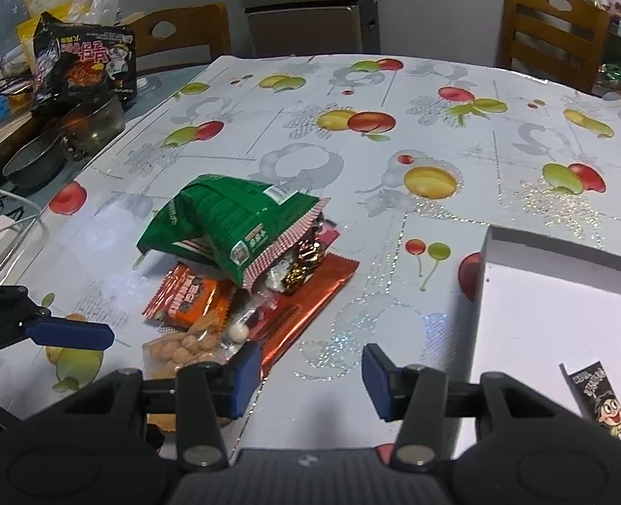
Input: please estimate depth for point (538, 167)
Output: The camera is separated from point (538, 167) by 348 mm.
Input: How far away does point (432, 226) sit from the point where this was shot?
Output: Point (432, 226) has a depth from the camera of 310 mm.
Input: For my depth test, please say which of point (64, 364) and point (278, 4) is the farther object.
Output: Of point (64, 364) and point (278, 4), the camera is farther from point (278, 4).
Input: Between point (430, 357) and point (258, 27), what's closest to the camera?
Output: In the comparison between point (430, 357) and point (258, 27), the closer to the camera is point (430, 357).
